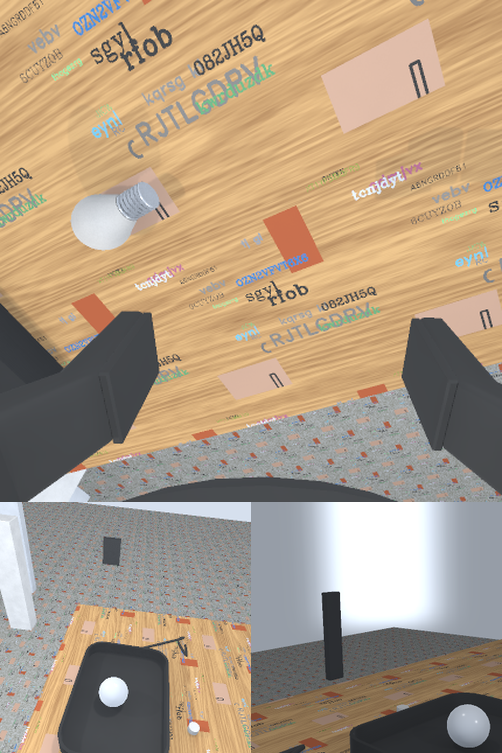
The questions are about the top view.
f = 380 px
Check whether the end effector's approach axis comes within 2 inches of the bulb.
no
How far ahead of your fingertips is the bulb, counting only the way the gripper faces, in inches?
4.5 inches
